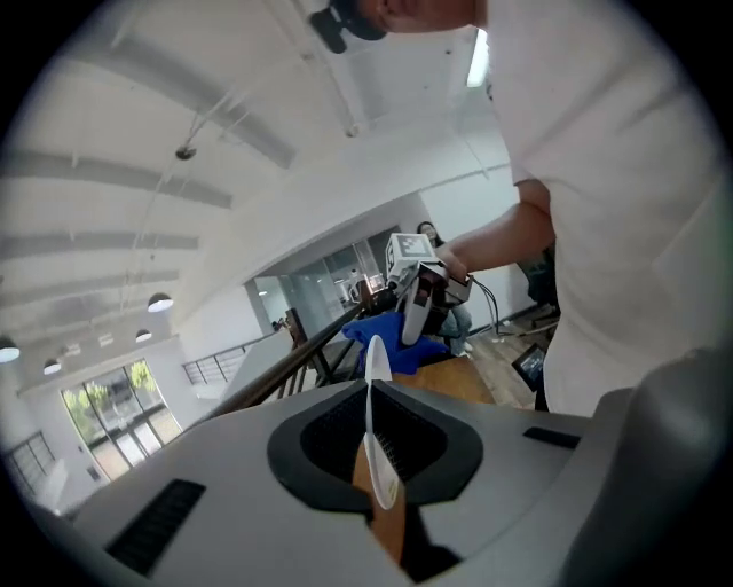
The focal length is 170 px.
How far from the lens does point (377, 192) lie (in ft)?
7.32

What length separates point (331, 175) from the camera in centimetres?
231.4

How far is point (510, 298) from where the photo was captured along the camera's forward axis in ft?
6.79

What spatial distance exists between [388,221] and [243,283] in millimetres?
3585

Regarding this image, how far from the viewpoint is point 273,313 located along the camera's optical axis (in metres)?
4.55

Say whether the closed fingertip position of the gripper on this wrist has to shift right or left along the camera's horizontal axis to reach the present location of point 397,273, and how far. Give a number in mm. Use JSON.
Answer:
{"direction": "right", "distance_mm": 47}

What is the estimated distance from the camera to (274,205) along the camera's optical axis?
257.1cm

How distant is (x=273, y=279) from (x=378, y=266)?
9.525 ft

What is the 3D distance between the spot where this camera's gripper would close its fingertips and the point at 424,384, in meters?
0.67

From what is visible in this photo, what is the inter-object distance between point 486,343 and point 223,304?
5.04m

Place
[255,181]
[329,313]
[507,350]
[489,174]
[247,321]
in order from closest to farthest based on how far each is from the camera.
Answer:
[507,350] < [489,174] < [255,181] < [247,321] < [329,313]

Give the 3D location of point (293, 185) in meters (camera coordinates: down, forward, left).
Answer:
(-1.841, 2.447, 1.187)

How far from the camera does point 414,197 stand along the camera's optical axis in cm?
227.0

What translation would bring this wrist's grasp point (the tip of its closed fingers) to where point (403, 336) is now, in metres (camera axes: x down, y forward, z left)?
(-0.001, 0.115, -0.042)

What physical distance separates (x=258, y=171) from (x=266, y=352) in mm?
2933

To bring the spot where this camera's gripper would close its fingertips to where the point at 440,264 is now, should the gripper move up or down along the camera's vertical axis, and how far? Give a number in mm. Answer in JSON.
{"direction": "up", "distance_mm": 105}

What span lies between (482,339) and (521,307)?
0.83 meters

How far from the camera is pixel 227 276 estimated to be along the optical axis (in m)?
3.04

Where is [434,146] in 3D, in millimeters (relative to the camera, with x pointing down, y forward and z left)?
(-2188, 1949, -995)

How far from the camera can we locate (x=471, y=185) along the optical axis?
1958 millimetres

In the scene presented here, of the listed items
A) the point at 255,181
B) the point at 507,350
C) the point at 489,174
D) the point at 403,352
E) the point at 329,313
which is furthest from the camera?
the point at 329,313

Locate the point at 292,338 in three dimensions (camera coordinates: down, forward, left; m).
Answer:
(0.738, 2.876, 1.289)

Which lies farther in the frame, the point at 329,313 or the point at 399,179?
the point at 329,313

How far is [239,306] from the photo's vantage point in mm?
3286

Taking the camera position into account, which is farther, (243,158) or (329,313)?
(329,313)

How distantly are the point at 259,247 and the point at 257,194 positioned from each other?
1.01 meters

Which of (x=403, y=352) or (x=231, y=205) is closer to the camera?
(x=403, y=352)
